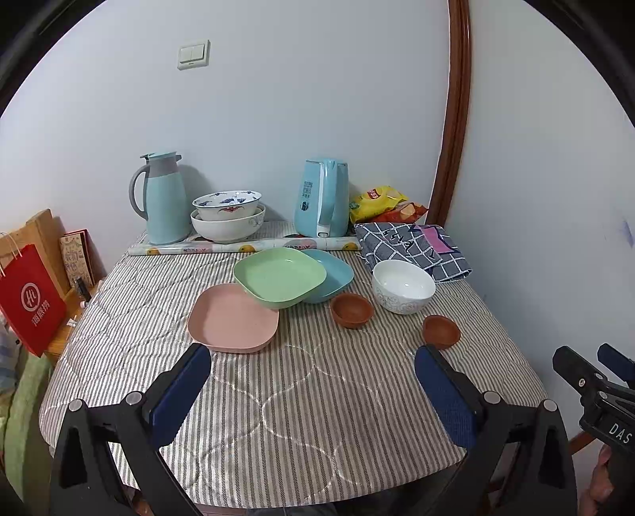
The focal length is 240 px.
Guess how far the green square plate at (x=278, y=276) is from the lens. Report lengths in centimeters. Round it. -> 44
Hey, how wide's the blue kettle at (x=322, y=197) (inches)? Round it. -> 5
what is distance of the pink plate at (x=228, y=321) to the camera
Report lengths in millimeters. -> 380
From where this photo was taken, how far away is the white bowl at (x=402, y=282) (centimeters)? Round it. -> 47
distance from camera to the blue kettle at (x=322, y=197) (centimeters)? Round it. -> 51
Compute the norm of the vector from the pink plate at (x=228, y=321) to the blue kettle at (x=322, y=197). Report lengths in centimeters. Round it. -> 32
